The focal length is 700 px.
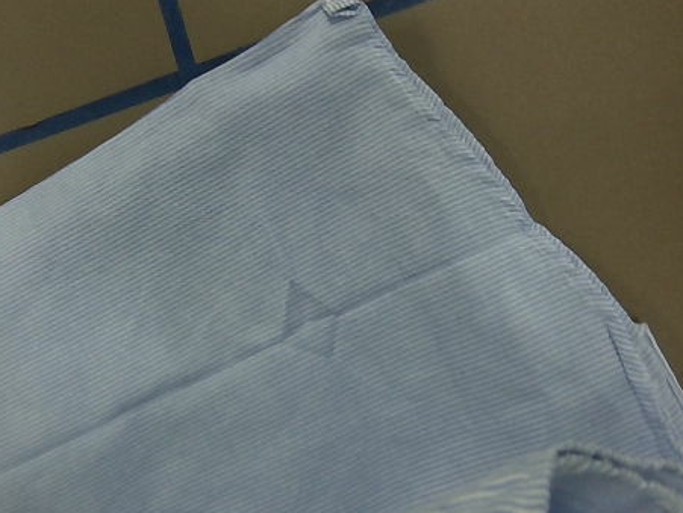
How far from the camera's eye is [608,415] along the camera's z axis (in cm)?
30.9

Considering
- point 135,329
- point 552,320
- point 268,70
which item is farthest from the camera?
point 135,329

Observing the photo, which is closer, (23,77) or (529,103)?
(529,103)

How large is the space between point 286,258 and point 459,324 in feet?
0.28

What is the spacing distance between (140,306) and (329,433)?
0.12 m

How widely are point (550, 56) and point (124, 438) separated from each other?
0.28m

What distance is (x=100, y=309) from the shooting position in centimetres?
36.4

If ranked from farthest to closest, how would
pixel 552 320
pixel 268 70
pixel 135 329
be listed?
pixel 135 329
pixel 268 70
pixel 552 320

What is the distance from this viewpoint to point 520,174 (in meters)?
0.33

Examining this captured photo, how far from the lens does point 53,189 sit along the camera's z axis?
362 mm

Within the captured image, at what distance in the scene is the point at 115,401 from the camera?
0.36m

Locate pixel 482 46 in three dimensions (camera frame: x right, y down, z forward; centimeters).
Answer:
(6.6, -9.9, 33.0)

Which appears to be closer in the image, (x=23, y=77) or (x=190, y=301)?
(x=190, y=301)

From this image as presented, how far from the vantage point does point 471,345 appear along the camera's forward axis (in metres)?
0.32

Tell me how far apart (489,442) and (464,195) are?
112 mm

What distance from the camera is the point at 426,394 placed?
32.4 centimetres

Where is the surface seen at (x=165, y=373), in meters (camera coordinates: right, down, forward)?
(-0.088, 0.058, 0.347)

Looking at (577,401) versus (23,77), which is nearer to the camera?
(577,401)

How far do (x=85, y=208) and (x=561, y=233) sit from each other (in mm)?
238

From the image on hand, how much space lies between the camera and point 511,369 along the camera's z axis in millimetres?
315

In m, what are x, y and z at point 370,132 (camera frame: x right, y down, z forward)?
(0.013, -0.058, 0.326)

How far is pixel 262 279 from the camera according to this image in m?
0.33

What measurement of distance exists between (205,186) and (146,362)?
0.314 feet
